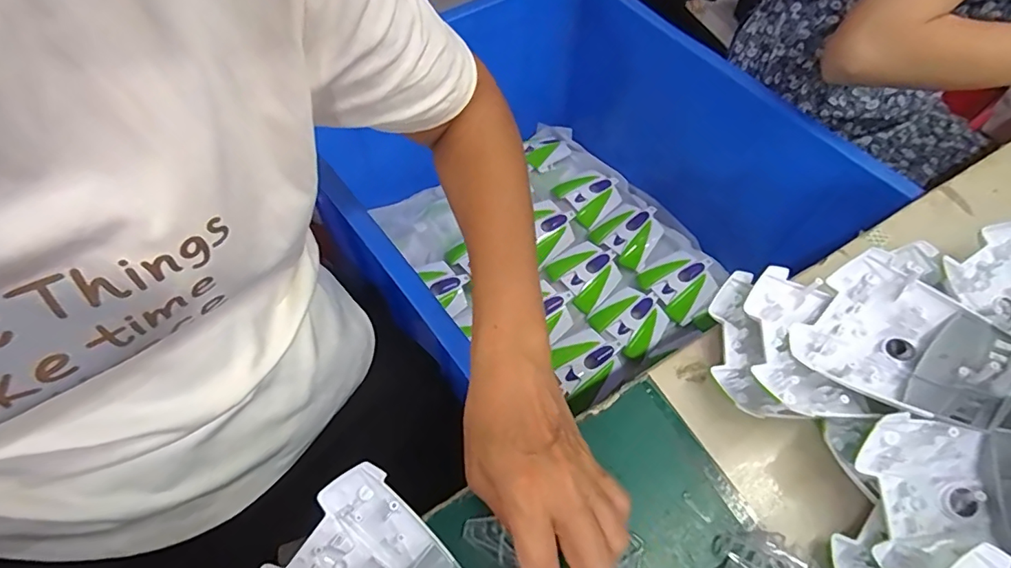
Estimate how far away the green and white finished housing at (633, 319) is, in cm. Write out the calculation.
Edge pixels: (607, 299), (658, 342)
Physical span ≈ 9.3 cm
Span in pixels = sqrt((658 - 607)^2 + (342 - 299)^2) = 67 px
Focal length ≈ 510 px
Distance = focal length * physical span / span in pixels = 510 * 9.3 / 67 = 70.8 cm
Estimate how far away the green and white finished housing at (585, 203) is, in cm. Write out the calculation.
Edge pixels: (576, 218), (618, 180)
Physical span ≈ 9.2 cm
Span in pixels = sqrt((618 - 576)^2 + (218 - 180)^2) = 57 px
Distance = focal length * physical span / span in pixels = 510 * 9.2 / 57 = 82.3 cm
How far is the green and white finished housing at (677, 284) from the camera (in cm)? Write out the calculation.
Edge pixels: (662, 306), (712, 260)
Physical span ≈ 10.0 cm
Span in pixels = sqrt((712 - 662)^2 + (306 - 260)^2) = 68 px
Distance = focal length * physical span / span in pixels = 510 * 10.0 / 68 = 75.0 cm
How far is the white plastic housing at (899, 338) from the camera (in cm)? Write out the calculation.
Edge pixels: (830, 277), (1009, 397)
Physical span ≈ 13.4 cm
Span in pixels = sqrt((1009 - 830)^2 + (397 - 277)^2) = 216 px
Distance = focal length * physical span / span in pixels = 510 * 13.4 / 216 = 31.6 cm
